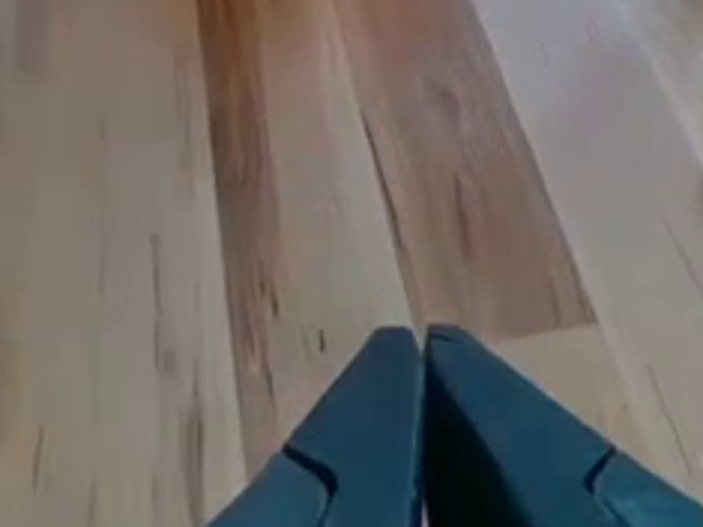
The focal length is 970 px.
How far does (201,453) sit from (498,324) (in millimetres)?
76

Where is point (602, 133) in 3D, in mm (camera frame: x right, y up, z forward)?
(70, 37, 272)

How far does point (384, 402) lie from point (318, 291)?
0.159m

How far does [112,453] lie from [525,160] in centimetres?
13.2

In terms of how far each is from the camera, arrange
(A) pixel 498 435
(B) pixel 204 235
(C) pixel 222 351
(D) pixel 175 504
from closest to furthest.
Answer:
1. (A) pixel 498 435
2. (D) pixel 175 504
3. (C) pixel 222 351
4. (B) pixel 204 235

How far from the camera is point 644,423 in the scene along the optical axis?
0.718 ft

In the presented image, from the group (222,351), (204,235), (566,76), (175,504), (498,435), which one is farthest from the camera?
(566,76)

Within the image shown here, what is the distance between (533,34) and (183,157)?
0.374 feet

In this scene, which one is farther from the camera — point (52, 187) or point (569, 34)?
point (569, 34)

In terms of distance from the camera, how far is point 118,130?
28.0cm

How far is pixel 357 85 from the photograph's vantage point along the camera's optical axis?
11.29 inches

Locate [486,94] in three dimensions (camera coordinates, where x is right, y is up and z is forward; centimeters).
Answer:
(3.9, 5.0, 28.3)

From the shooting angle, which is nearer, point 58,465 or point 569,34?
point 58,465

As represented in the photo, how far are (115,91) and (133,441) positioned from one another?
0.117 meters

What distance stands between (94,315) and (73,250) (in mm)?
23

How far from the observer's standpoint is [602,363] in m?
0.228

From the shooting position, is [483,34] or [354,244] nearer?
[354,244]

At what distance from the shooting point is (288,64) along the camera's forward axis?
293mm

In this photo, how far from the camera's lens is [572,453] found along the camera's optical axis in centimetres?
7.6

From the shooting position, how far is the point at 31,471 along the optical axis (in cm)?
21.7

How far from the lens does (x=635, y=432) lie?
218mm

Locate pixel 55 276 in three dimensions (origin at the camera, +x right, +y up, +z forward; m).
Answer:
(-0.076, -0.003, 0.249)

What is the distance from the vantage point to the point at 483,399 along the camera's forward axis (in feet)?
0.283
